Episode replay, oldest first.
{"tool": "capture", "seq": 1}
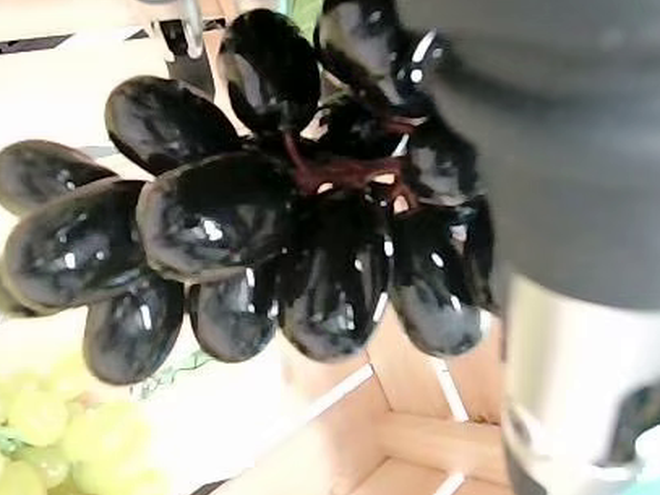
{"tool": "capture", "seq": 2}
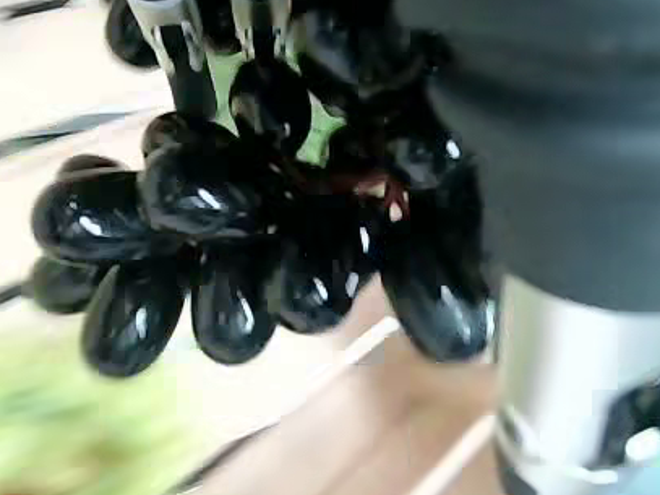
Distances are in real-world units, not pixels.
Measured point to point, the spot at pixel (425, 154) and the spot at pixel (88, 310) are 7.8 cm apart.
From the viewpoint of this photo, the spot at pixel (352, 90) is 10.8 cm away.
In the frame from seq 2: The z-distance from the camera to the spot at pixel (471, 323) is 10.1 cm.
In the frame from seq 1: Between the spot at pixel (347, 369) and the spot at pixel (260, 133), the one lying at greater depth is the spot at pixel (347, 369).
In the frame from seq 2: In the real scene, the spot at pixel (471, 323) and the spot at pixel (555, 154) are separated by 5.6 cm, point to point.
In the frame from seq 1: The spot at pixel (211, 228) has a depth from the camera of 7.6 cm.
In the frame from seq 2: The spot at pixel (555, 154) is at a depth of 5.1 cm.
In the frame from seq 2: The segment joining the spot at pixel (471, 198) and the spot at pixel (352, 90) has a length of 3.4 cm.
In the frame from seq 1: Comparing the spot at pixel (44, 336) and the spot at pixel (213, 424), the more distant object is the spot at pixel (213, 424).
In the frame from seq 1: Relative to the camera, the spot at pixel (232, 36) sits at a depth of 9.9 cm.
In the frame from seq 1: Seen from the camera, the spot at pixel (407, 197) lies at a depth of 9.3 cm.
